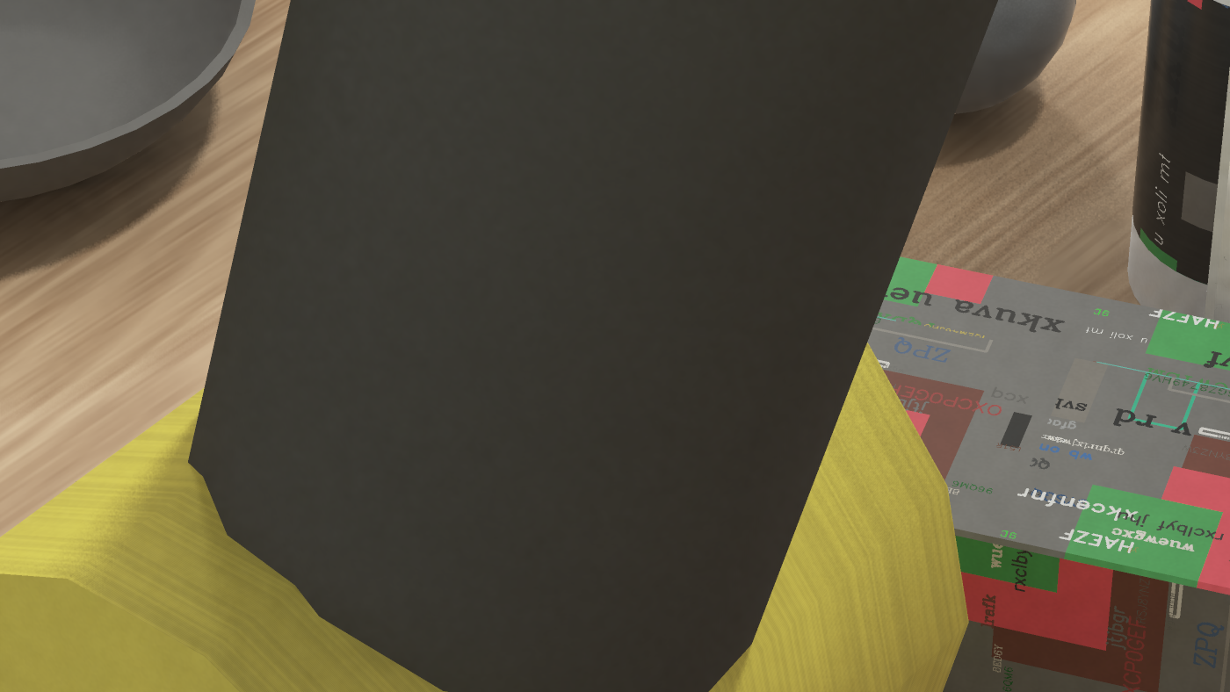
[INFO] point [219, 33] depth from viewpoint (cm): 96.3
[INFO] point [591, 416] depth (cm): 55.5
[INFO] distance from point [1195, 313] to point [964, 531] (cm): 16.0
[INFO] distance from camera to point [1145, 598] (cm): 75.9
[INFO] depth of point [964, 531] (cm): 76.4
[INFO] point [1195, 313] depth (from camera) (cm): 90.8
